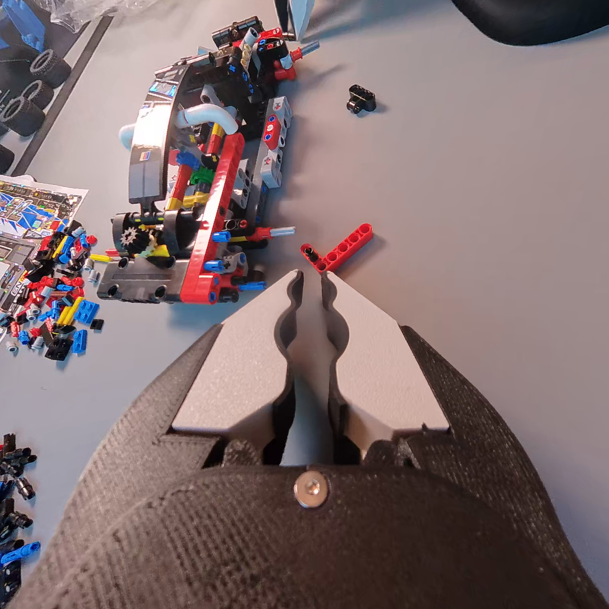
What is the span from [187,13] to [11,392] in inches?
17.17

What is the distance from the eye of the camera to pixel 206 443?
0.205ft

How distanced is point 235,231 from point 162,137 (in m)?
0.057

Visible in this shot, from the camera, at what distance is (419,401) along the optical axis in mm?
70

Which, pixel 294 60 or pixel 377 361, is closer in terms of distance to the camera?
pixel 377 361

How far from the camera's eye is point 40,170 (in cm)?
32.6

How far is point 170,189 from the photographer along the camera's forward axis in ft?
0.629

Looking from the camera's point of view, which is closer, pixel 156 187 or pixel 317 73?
pixel 156 187

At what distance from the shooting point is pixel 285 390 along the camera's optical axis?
0.073m

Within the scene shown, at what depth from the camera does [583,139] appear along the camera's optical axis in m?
0.135

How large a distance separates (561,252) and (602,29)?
0.468 feet

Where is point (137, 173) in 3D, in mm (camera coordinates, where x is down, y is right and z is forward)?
(-68, -86, 146)

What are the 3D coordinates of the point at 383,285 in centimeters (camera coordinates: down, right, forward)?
(-1.0, 4.3, 14.9)

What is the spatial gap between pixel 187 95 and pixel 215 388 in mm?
205

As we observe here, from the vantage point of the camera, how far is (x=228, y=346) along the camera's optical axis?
88mm

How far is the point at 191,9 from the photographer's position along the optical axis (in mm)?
327

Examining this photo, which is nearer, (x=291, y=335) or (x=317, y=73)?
(x=291, y=335)
